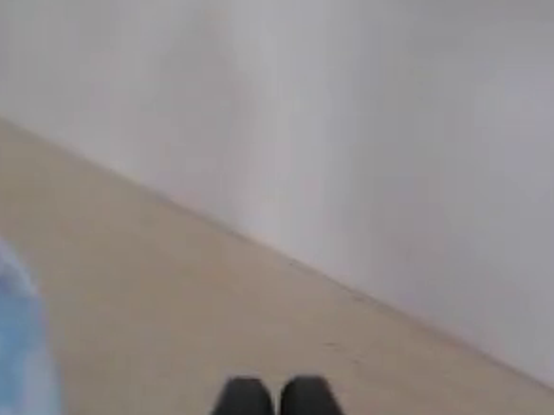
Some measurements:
I need to know: is the spot at (492,95) over 9 inches from the camera?
[a] Yes [b] No

[a] Yes

What distance is there between the spot at (190,266) and the spot at (492,95)?
[a] 21.8 inches [b] 5.3 inches [c] 10.7 inches

[c] 10.7 inches

What's the depth to the spot at (78,275)?
[a] 12.3 inches [b] 25.5 inches

[b] 25.5 inches

Is the camera more than 50 inches away from the spot at (190,266)?
[a] Yes [b] No

[b] No

The spot at (482,8) from the spot at (537,143), distance?
[a] 2.8 inches [b] 4.6 inches

[a] 2.8 inches

How long would a straight line from the spot at (351,207) to the spot at (78,275) be?
[a] 8.1 inches [b] 13.2 inches [c] 5.0 inches [d] 3.1 inches

[a] 8.1 inches

Under 9 inches from the camera, the spot at (482,8)?
[a] No [b] Yes

[a] No

From where the camera stands, is the spot at (351,207) or the spot at (537,143) closer?
[a] the spot at (351,207) [b] the spot at (537,143)

[b] the spot at (537,143)

